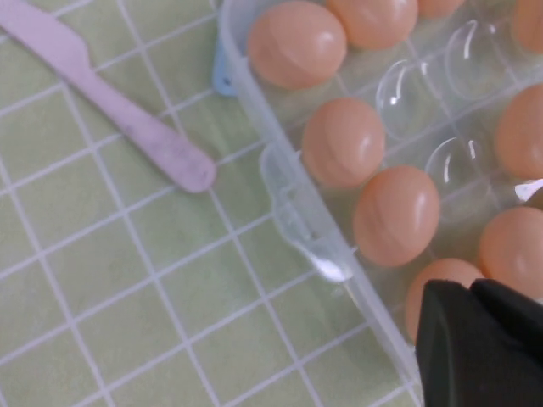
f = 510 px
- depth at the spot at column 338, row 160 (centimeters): 25.3
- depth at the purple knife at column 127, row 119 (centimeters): 29.4
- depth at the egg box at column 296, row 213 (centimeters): 29.4
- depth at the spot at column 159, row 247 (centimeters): 28.8
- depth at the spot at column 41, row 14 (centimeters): 30.3
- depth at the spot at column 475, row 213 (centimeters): 29.6
